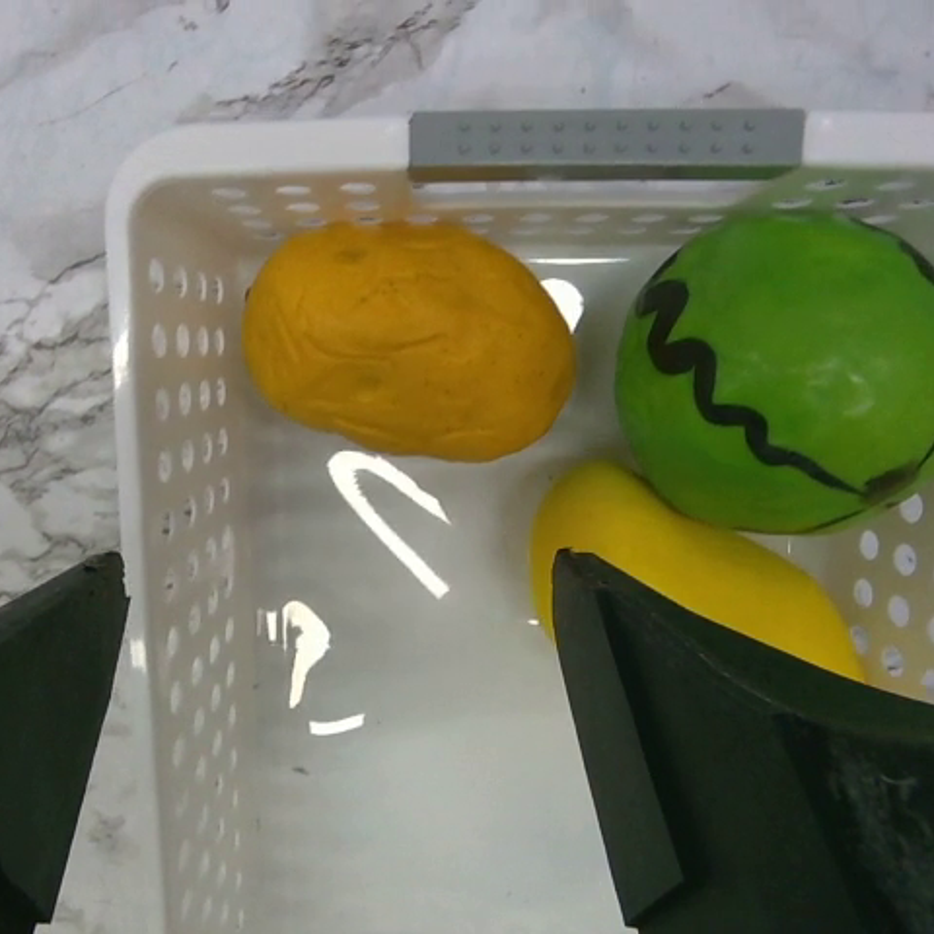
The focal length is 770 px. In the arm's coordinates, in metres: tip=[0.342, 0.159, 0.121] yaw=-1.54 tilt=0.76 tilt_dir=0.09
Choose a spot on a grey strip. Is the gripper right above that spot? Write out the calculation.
Grey strip: pixel (604, 143)
Where the gripper would land: (375, 496)
Error right in the image ≈ 0.054 m
Error up in the image ≈ 0.084 m
Image right, in the arm's axes = (cos(yaw), sin(yaw)) = (cos(-1.54), sin(-1.54)) = (0.031, -1.000)
Image up, in the arm's axes = (-sin(yaw), cos(yaw)) = (1.000, 0.031)
Move = error right × image right + error up × image up = 0.054 × (0.031, -1.000) + 0.084 × (1.000, 0.031) = (0.086, -0.051) m
New position = tip + move = (0.342, 0.159) + (0.086, -0.051) = (0.428, 0.108) m
Length of the move = √(0.086² + (-0.051)²) = 0.100 m
Lined up (within 0.02 m)? 0.100 ≥ 0.02, so no
